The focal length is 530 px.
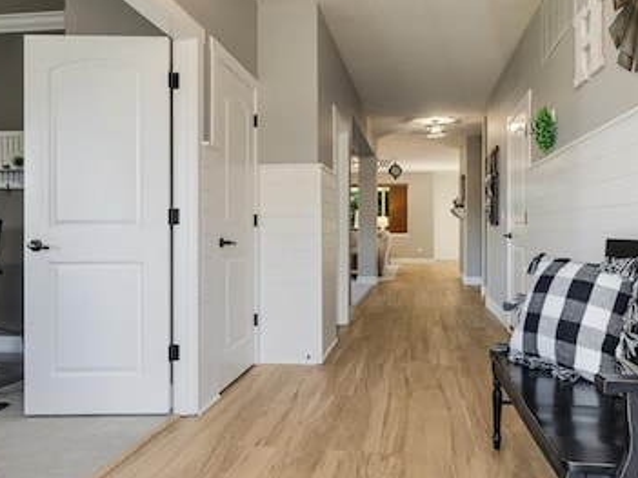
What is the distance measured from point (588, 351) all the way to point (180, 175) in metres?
2.04

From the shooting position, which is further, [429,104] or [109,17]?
[429,104]

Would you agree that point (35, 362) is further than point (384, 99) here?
No

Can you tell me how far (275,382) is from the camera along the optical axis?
3.40 m

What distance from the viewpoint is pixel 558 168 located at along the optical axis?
10.1ft

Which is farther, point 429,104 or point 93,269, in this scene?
point 429,104

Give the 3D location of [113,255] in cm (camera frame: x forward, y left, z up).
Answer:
(277, 103, -8)

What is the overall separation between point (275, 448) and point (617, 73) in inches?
87.1

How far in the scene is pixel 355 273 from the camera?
9.37 metres

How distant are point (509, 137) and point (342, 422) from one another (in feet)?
11.2

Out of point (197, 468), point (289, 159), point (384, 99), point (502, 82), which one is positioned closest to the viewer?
point (197, 468)

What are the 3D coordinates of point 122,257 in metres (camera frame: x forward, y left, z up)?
(2.77, 0.99, -0.09)

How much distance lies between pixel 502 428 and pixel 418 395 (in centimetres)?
61

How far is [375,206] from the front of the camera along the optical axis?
30.6 feet

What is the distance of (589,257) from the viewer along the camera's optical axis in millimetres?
2516

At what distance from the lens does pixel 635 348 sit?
188 centimetres

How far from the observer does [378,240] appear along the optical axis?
10132mm

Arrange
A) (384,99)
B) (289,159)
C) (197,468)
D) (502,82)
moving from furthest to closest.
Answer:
1. (384,99)
2. (502,82)
3. (289,159)
4. (197,468)

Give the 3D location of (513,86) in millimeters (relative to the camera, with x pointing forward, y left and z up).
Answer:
(4863, -1857, 1450)

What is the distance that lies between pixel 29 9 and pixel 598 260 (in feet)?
14.0

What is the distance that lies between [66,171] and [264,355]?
1843 millimetres

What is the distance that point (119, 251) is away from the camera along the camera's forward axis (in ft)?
9.08

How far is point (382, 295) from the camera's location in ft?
25.5
